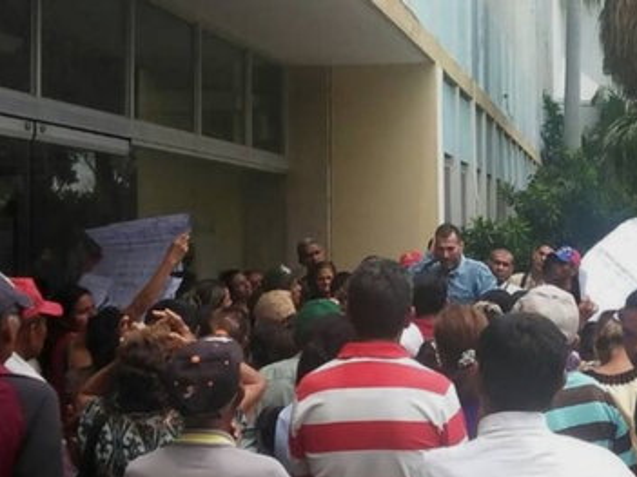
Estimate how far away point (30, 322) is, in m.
4.672
